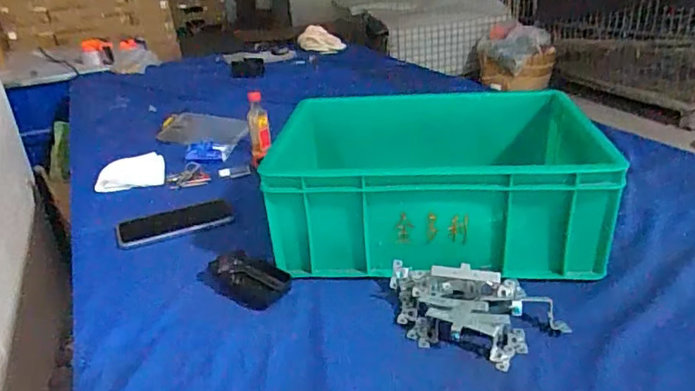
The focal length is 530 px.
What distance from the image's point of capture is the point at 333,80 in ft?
5.573

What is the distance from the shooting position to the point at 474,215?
603 mm

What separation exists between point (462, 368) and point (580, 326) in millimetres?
133

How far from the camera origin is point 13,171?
142.1 centimetres

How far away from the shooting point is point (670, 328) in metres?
0.532

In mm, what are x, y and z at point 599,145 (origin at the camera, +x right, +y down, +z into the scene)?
(326, -64, 691)

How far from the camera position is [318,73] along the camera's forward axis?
5.602 feet

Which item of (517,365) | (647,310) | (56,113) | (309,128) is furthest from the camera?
(56,113)

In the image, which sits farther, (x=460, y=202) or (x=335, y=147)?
(x=335, y=147)

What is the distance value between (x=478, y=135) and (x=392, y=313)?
1.191 feet

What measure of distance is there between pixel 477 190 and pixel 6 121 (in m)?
1.379

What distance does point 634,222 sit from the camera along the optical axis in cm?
71.1

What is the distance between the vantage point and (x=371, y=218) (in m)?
0.615

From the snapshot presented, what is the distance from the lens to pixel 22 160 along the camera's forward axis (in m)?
1.503

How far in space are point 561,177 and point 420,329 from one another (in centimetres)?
21.8

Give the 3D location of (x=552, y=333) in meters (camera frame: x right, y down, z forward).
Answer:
(0.206, 0.138, 0.537)

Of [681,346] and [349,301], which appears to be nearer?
[681,346]

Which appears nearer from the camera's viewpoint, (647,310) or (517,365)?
(517,365)

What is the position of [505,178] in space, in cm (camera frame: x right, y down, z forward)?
(16.9, -1.8, 57.5)

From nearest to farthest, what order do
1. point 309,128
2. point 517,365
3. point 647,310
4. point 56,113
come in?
point 517,365 → point 647,310 → point 309,128 → point 56,113

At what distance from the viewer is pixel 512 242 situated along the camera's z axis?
2.010ft

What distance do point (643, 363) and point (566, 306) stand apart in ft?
0.304

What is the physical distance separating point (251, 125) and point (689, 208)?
725 millimetres
